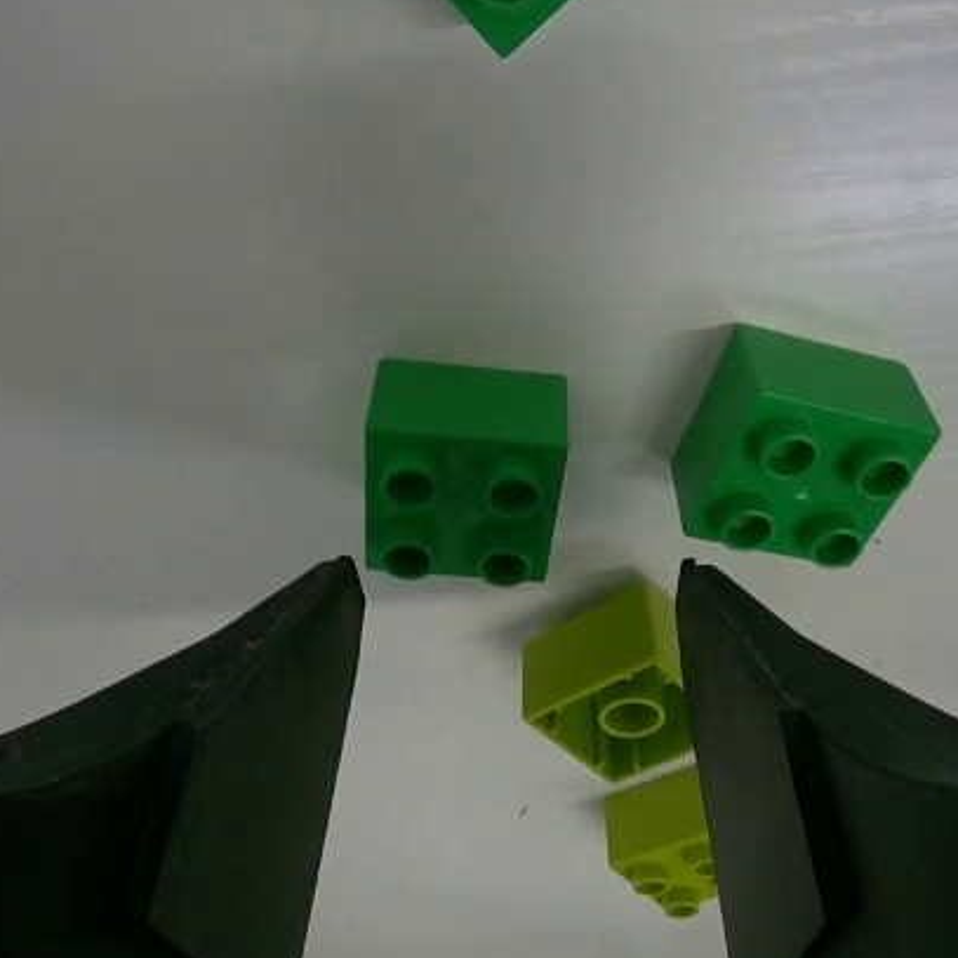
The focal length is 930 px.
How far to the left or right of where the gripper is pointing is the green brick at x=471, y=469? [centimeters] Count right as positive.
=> -0.6
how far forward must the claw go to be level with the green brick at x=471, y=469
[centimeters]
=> 0.9
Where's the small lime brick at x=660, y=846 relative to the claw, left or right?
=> right
